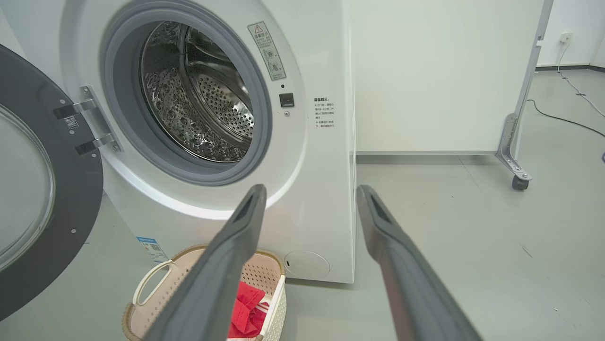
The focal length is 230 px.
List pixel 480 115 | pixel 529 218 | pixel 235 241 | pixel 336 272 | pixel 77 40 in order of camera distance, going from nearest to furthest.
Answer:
1. pixel 235 241
2. pixel 77 40
3. pixel 336 272
4. pixel 529 218
5. pixel 480 115

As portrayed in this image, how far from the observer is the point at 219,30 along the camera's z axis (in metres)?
0.302

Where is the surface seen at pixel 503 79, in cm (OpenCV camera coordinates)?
(64.1, -28.4, 70.8)

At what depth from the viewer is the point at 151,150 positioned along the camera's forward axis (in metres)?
0.447

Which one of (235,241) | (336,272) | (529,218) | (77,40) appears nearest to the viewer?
(235,241)

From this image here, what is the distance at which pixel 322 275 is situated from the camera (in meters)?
0.511

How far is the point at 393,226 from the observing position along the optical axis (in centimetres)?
7.8

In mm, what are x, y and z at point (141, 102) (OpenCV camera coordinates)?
(-316, -133, 454)

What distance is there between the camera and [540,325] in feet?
1.335

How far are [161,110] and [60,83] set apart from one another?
197 millimetres

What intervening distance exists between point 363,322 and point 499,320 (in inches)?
10.29

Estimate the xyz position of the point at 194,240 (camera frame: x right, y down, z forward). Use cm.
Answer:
(-24.5, 16.5, 53.8)

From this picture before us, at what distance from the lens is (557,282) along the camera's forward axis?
0.468m

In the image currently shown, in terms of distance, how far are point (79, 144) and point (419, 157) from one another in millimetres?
1088

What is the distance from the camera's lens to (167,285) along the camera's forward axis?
18.69 inches

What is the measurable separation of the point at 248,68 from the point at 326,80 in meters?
0.111

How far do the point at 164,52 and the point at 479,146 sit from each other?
1053mm

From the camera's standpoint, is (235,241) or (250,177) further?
(250,177)

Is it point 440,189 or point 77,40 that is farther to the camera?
point 440,189

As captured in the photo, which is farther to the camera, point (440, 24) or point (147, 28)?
point (440, 24)

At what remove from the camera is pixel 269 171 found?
41.0 centimetres

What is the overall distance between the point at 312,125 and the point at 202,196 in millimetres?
290

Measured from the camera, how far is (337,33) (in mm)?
266
